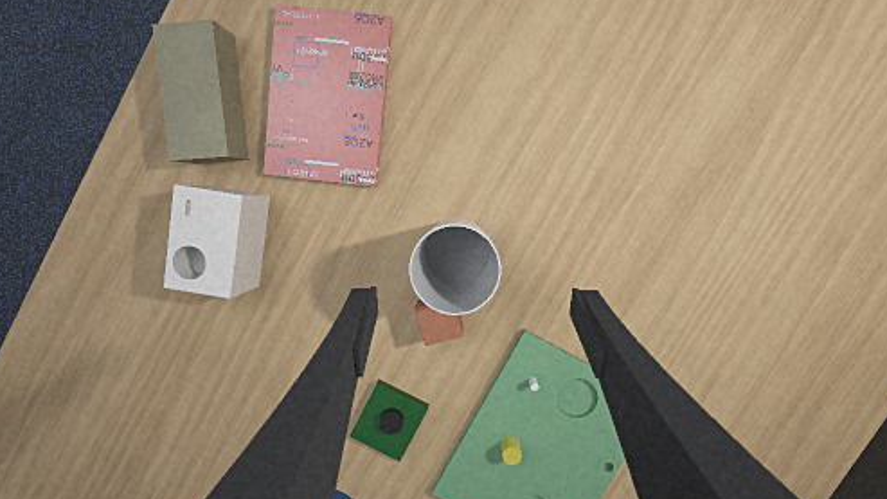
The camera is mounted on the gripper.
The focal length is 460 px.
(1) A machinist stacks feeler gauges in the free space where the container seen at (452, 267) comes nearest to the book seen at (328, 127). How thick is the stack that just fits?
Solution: approx. 0.07 m
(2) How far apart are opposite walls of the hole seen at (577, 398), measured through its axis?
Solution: approx. 0.04 m
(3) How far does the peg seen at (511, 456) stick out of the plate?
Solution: approx. 0.02 m
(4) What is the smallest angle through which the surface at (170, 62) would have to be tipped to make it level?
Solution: approx. 0 deg
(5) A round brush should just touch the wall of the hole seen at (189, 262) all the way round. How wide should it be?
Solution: approx. 0.03 m
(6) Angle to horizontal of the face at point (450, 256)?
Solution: approx. 0 deg
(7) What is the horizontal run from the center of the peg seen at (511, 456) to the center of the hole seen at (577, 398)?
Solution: approx. 0.09 m
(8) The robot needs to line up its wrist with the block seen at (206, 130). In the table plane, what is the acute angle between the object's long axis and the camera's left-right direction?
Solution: approx. 86 deg
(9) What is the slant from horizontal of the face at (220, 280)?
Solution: approx. 0 deg
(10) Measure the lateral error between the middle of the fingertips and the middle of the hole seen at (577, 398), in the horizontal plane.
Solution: approx. 0.21 m
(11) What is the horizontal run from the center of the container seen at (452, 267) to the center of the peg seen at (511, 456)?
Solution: approx. 0.22 m
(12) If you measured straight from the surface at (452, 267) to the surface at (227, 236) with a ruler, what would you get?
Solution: approx. 0.22 m
